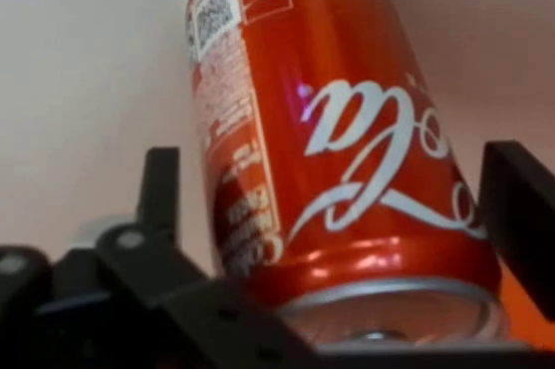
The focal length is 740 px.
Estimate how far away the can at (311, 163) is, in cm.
16.1
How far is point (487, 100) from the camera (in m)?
0.252
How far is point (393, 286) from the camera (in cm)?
12.9
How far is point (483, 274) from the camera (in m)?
0.136
